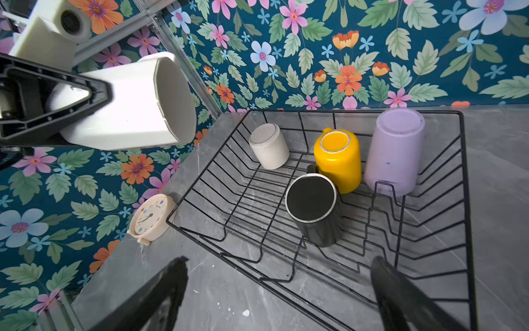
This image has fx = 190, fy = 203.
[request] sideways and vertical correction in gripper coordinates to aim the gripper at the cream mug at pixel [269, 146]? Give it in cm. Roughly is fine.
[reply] 1 cm to the left / 8 cm down.
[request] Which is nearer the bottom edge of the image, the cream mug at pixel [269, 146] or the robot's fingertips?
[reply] The robot's fingertips.
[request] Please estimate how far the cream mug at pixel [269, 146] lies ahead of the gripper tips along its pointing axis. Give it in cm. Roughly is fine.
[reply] 33 cm.
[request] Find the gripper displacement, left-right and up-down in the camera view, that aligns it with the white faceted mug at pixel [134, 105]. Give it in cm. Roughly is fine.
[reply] 12 cm to the left / 5 cm up.
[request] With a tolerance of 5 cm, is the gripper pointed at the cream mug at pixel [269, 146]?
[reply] No.
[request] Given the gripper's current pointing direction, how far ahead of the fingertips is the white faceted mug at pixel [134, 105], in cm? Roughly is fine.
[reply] 11 cm.
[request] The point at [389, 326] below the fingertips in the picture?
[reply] Yes.
